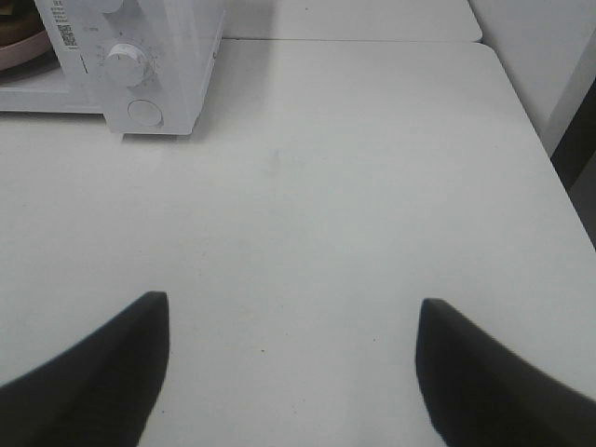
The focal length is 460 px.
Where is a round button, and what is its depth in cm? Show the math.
Pixel: (143, 112)
Edges: (128, 113), (161, 113)
Size in the image = 161 − 128 = 33 px
Physical size ≈ 3.5 cm
Distance = focal length × physical size / size in the image = 460 × 3.5 / 33 = 48.8 cm
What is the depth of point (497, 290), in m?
0.401
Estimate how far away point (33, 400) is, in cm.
7.2
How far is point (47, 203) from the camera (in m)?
0.477
